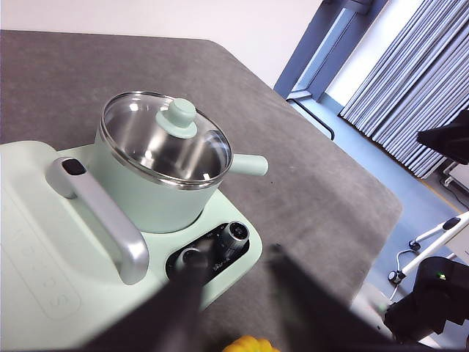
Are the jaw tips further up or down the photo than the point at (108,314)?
up
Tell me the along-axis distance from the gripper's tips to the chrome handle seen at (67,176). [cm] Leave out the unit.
18.4
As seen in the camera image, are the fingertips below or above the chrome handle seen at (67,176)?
below
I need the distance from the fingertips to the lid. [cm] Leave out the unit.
27.6
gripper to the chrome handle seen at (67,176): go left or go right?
left
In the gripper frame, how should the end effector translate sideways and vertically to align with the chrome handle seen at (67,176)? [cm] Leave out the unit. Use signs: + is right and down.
-16.0, 3.7
